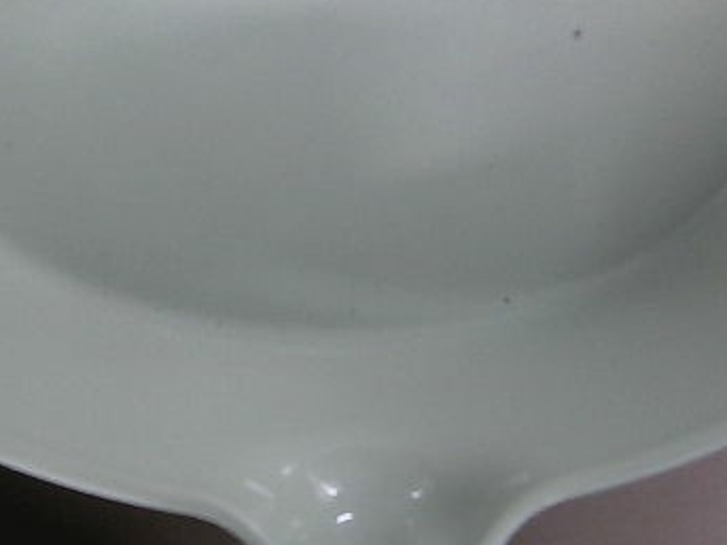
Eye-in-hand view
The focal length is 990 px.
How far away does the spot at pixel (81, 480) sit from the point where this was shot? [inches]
5.7
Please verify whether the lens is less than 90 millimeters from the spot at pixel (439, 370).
No.
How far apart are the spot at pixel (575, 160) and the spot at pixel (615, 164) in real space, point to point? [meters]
0.007
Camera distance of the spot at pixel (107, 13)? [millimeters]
178
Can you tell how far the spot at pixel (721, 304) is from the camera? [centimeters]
16.9
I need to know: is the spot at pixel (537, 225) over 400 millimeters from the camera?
No.
